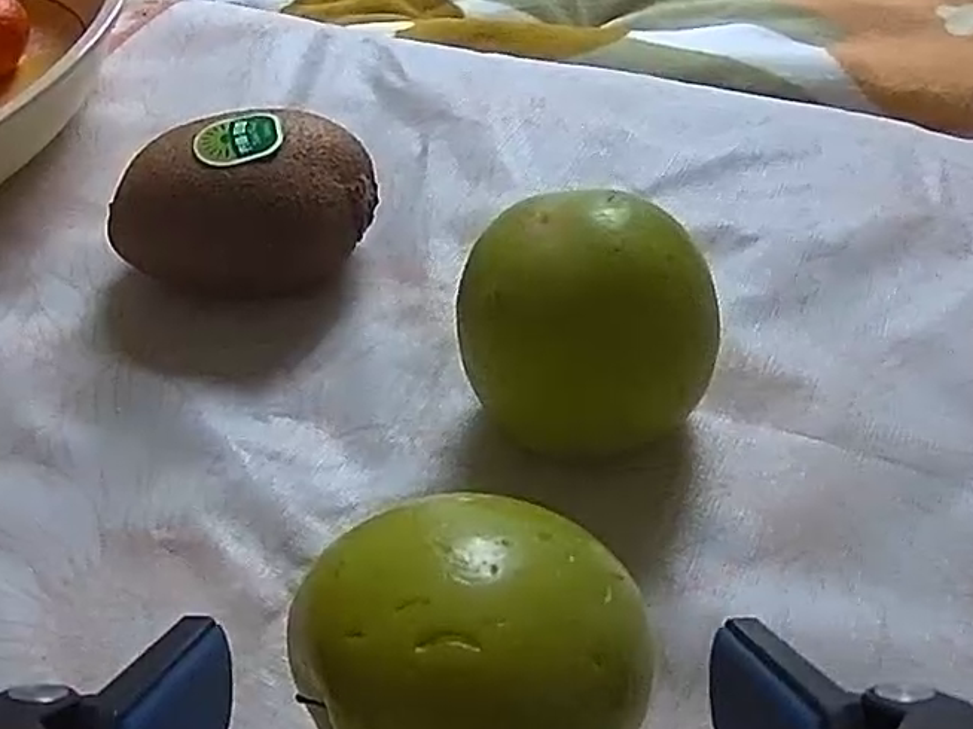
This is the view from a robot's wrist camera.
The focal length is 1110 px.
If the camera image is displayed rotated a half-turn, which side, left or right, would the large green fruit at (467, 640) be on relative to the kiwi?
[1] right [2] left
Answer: 2
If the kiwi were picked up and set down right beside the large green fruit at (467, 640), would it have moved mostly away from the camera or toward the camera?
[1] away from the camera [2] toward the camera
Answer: 2
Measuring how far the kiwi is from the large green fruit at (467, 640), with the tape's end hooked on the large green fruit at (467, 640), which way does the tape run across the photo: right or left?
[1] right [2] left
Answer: 2
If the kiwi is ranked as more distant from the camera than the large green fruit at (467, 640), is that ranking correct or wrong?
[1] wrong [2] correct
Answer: 2
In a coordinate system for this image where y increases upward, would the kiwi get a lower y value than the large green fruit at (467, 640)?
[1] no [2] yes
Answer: 1
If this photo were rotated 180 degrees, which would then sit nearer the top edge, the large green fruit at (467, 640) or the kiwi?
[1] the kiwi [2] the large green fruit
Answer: 2
